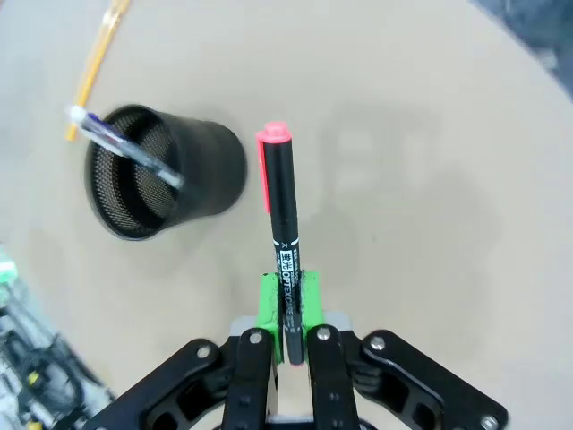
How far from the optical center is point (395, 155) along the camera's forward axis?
9.05 inches

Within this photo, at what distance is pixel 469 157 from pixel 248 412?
8.97 inches

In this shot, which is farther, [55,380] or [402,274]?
[55,380]

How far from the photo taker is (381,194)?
0.24 m

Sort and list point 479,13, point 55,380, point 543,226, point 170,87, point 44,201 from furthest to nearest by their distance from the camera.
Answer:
point 55,380 → point 44,201 → point 170,87 → point 543,226 → point 479,13

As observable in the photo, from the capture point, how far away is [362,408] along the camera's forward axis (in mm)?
271

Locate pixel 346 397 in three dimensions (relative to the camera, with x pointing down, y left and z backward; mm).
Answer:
(46, -16, -75)

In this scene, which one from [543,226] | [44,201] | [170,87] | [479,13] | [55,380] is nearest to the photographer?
[479,13]

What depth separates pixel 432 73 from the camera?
0.21 m

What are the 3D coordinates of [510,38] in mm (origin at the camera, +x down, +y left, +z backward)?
(-147, -179, -186)

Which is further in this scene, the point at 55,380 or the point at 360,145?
the point at 55,380

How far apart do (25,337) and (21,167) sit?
1.810 feet

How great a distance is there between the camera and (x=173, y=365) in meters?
0.09

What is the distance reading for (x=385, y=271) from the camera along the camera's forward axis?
0.811 feet

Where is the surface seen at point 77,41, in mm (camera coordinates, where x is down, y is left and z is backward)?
(-207, 241, -276)

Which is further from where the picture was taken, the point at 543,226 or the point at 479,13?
the point at 543,226

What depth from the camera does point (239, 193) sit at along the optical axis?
0.859 ft

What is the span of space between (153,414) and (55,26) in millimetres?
445

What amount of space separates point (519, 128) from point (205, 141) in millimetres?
235

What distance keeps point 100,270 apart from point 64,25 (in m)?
0.30

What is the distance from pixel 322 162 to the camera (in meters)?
0.24

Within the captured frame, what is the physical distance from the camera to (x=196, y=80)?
0.25 meters

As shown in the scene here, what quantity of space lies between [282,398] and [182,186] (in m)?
0.23
